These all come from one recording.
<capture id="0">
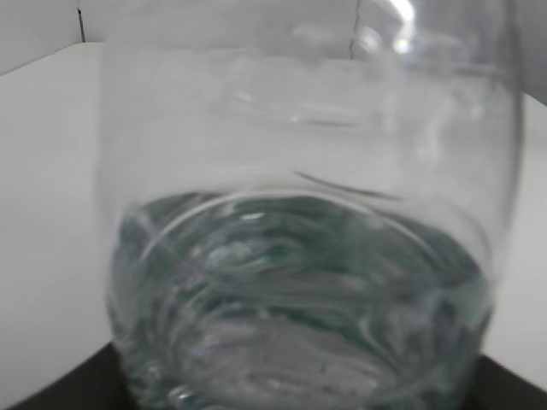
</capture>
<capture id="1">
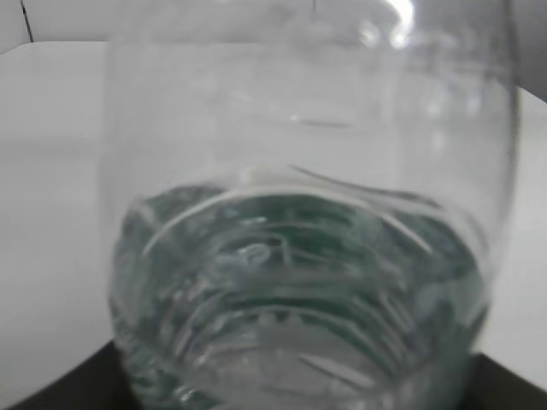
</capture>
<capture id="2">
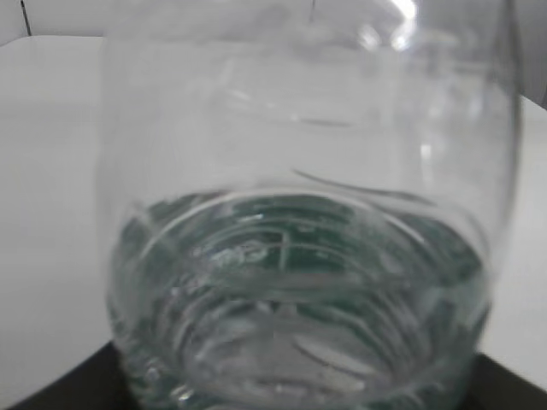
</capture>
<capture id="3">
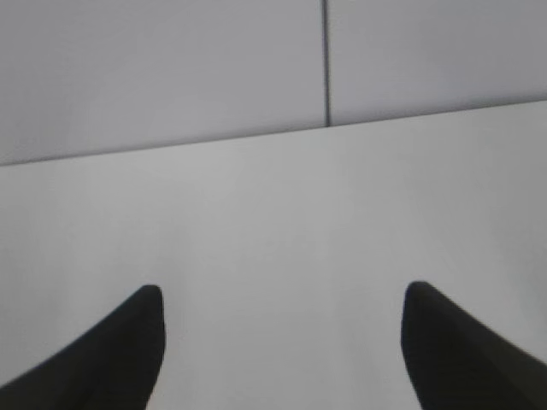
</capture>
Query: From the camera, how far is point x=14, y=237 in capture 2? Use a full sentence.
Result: Point x=14, y=237 in capture 2 appears at a camera distance of 227 mm.
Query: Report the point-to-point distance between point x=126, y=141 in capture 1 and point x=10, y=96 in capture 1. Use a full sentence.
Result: The 3D distance between point x=126, y=141 in capture 1 and point x=10, y=96 in capture 1 comes to 169 mm.
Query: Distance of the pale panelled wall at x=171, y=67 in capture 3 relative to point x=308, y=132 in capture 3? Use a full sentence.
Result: The 3D distance between point x=308, y=132 in capture 3 and the pale panelled wall at x=171, y=67 in capture 3 comes to 129 mm.
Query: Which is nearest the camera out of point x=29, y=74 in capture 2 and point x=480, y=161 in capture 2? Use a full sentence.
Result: Measured from the camera, the closer of point x=29, y=74 in capture 2 and point x=480, y=161 in capture 2 is point x=480, y=161 in capture 2.
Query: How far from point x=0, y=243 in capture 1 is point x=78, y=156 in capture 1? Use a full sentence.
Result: The distance of point x=78, y=156 in capture 1 from point x=0, y=243 in capture 1 is about 100 mm.
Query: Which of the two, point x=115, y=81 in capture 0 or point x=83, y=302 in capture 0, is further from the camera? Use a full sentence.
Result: Of point x=115, y=81 in capture 0 and point x=83, y=302 in capture 0, the one farther from the camera is point x=115, y=81 in capture 0.
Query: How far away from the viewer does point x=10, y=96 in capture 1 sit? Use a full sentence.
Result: The z-distance from the camera to point x=10, y=96 in capture 1 is 409 mm.
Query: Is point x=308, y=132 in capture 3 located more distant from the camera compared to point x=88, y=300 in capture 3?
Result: yes
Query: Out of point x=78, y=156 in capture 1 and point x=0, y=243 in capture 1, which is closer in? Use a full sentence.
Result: Measured from the camera, the closer of point x=78, y=156 in capture 1 and point x=0, y=243 in capture 1 is point x=0, y=243 in capture 1.
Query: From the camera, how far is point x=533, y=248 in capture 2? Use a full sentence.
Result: The depth of point x=533, y=248 in capture 2 is 241 mm.
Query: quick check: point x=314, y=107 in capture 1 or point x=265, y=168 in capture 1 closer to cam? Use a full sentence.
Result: Looking at point x=314, y=107 in capture 1 and point x=265, y=168 in capture 1, the camera sits closer to point x=265, y=168 in capture 1.
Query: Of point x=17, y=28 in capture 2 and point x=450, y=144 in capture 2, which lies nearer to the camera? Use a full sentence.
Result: From the camera's viewpoint, the closer of point x=17, y=28 in capture 2 and point x=450, y=144 in capture 2 is point x=450, y=144 in capture 2.
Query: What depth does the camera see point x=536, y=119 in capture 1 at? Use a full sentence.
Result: Point x=536, y=119 in capture 1 lies at roughly 395 mm from the camera.
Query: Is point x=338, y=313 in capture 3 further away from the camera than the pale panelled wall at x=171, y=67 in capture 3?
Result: no
